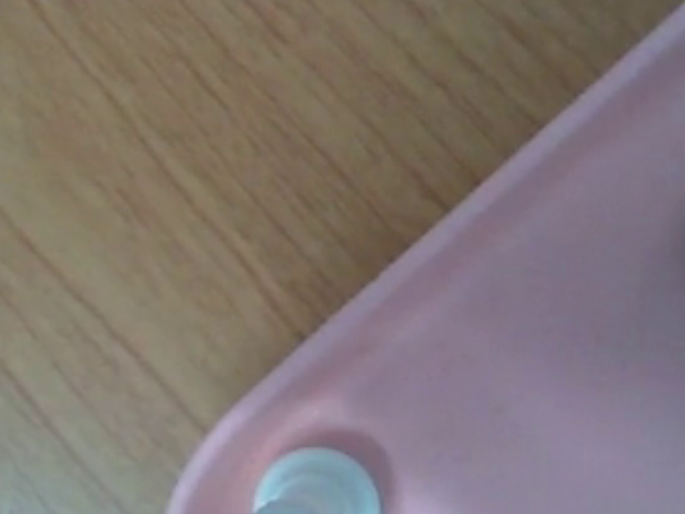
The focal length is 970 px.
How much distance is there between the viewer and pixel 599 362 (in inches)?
5.24

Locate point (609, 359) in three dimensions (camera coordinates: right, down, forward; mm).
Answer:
(36, 14, 133)

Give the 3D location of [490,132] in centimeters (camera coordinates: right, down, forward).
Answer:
(2.1, -1.8, 13.9)

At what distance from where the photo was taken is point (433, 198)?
14.0 cm

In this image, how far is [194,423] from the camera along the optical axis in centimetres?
14.5

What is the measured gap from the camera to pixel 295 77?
0.473ft

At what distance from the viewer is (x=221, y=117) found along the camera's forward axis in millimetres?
146

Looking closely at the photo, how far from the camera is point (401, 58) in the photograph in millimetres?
142

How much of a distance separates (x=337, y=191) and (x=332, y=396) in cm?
3.0

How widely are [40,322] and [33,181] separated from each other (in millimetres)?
22

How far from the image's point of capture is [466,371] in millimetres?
136

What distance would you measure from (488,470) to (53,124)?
84 millimetres

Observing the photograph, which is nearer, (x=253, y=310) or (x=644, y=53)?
(x=644, y=53)

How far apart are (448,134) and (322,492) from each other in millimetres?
53

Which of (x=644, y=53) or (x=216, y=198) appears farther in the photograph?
(x=216, y=198)

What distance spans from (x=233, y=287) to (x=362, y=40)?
0.041 metres

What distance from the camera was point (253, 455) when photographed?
0.135 metres

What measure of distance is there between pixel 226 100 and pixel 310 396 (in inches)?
1.82

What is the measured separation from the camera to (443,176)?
5.52 inches

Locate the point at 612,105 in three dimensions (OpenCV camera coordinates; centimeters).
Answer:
(3.4, -1.9, 12.6)
